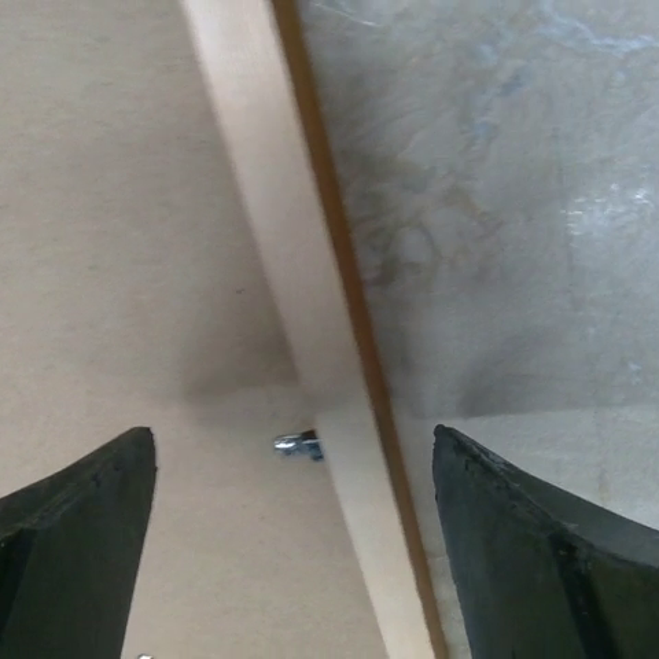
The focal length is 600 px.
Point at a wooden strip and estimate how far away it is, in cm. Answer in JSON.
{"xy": [249, 37], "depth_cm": 11.6}
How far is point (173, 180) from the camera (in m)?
0.136
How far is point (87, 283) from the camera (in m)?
0.156
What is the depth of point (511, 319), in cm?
14.0
